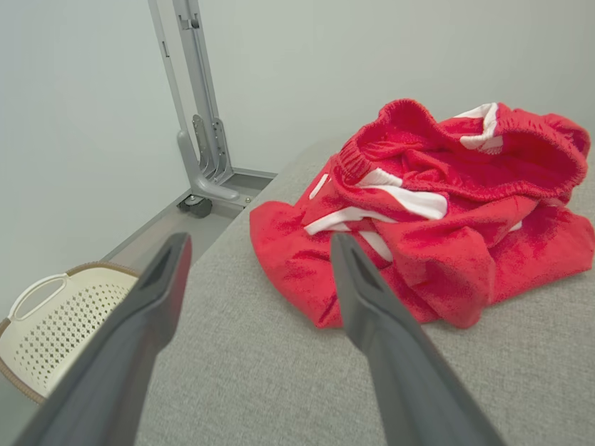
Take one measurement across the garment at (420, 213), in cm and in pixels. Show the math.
Real size ≈ 23.1 cm
Endpoints: (250, 213), (573, 213)
Size in pixels = 573 − 250 = 323 px
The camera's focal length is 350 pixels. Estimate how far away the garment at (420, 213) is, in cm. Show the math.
Distance from the camera = focal length × real size / size in pixels = 350 × 23.1 / 323 = 25.0 cm
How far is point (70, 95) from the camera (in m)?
0.65
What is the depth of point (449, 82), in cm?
67.4
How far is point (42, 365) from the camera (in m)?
0.62
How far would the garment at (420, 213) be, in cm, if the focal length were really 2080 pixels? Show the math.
Distance from the camera = focal length × real size / size in pixels = 2080 × 23.1 / 323 = 148.8 cm
